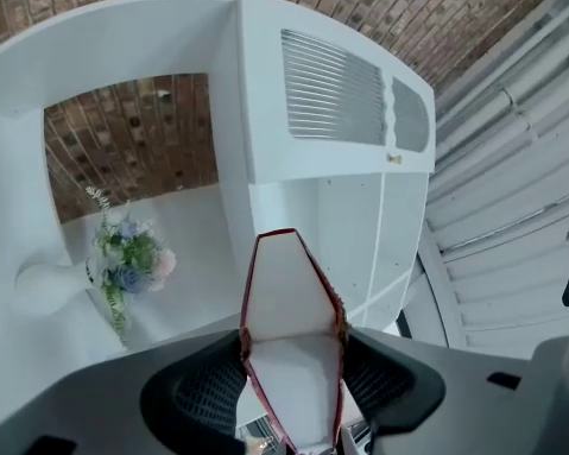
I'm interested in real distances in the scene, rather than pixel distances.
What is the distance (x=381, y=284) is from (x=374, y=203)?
34.4 cm

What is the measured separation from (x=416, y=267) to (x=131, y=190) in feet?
6.966

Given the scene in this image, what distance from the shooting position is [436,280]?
1.227 metres

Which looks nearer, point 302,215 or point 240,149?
point 240,149

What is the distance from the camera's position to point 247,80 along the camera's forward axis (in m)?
0.201

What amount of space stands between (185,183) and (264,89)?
85.1cm

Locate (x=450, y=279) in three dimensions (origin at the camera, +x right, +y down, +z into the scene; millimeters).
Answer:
(1578, 469, 1275)

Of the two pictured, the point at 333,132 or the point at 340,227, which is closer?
the point at 333,132

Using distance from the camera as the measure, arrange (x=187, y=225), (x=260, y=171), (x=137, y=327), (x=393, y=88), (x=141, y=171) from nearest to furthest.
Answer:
(x=260, y=171), (x=393, y=88), (x=137, y=327), (x=141, y=171), (x=187, y=225)

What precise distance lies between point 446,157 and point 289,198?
45.30 inches

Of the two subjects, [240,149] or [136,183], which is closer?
[240,149]

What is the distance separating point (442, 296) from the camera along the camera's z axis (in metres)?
1.186

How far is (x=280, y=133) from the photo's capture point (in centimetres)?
24.1

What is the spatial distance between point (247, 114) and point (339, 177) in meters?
0.376

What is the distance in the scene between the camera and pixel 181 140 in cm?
66.4

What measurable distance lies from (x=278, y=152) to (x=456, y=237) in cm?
181.2

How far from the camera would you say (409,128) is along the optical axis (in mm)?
404

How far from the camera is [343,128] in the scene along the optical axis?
29.6 centimetres

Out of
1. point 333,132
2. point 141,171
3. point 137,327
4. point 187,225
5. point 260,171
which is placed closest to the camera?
point 260,171

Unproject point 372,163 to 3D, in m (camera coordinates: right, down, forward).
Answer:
(0.183, -0.138, 0.346)

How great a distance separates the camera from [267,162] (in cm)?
24.3

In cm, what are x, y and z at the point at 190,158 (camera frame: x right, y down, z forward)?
(-43.7, -32.6, 77.1)

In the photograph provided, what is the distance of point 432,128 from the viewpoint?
45.6 cm
